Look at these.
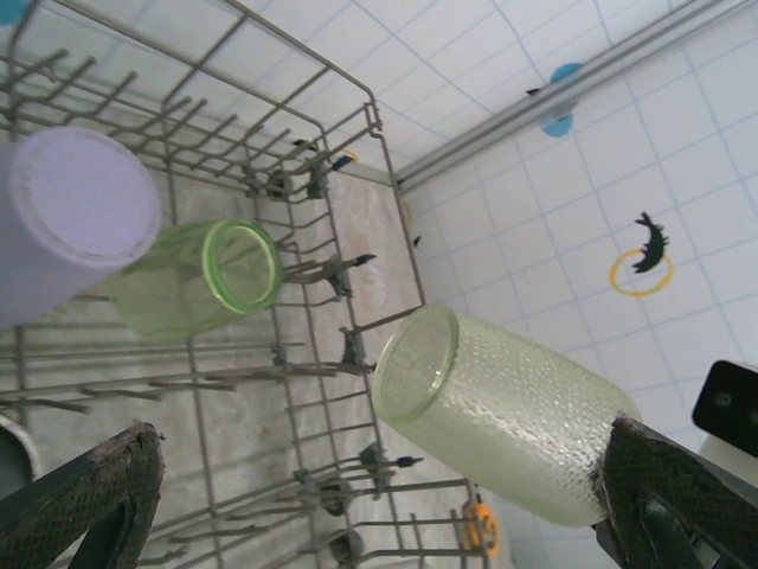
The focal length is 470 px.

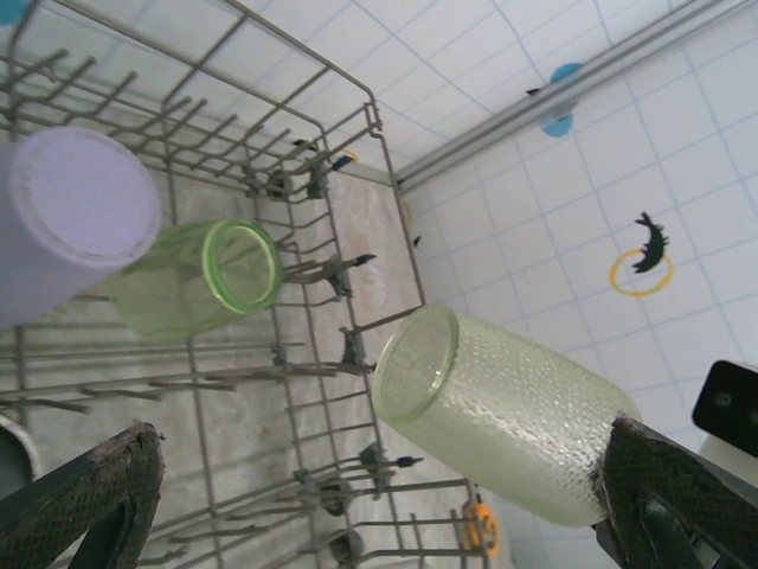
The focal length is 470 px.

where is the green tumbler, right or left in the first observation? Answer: left
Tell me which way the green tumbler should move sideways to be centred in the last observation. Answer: right
